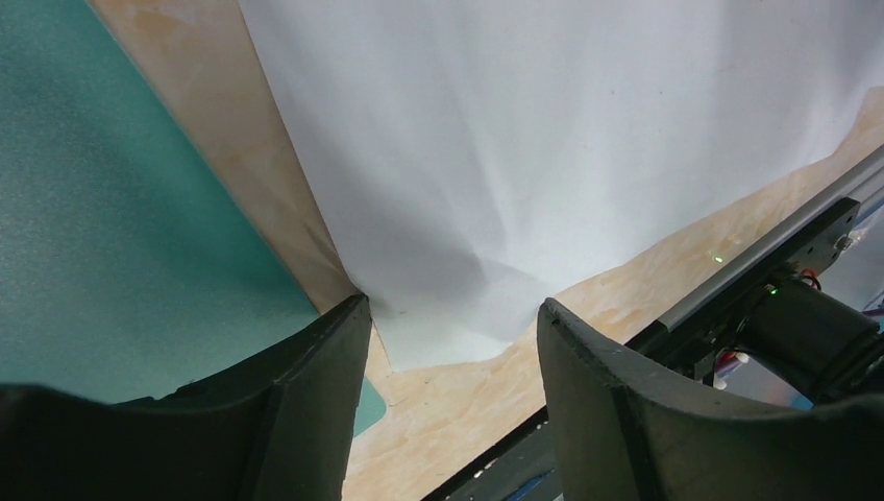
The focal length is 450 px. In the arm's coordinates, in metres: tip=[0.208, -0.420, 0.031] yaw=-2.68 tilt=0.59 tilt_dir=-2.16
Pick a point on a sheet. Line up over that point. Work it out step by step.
Sheet: pixel (523, 133)
Going straight down, the gripper lands at: (425, 281)
Error right in the image ≈ 0.035 m
Error up in the image ≈ 0.050 m
Image right, in the arm's axes = (cos(yaw), sin(yaw)) = (cos(-2.68), sin(-2.68)) = (-0.895, -0.445)
Image up, in the arm's axes = (-sin(yaw), cos(yaw)) = (0.445, -0.895)
Move = error right × image right + error up × image up = 0.035 × (-0.895, -0.445) + 0.050 × (0.445, -0.895) = (-0.009, -0.060) m
Target = tip + move = (0.208, -0.420) + (-0.009, -0.060) = (0.199, -0.480) m
Distance to move = √((-0.009)² + (-0.060)²) = 0.061 m
Lined up already (within 0.02 m)? 0.061 ≥ 0.02, so no
